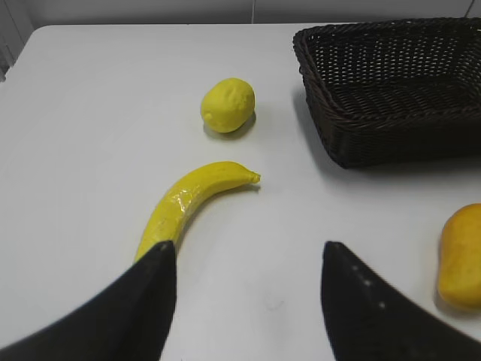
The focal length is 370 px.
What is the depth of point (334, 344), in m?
0.11
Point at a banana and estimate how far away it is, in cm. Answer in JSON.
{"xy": [192, 201], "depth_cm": 38.7}
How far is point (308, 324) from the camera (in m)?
0.34
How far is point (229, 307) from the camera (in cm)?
34.5
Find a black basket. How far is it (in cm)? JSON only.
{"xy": [391, 98], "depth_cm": 54.3}
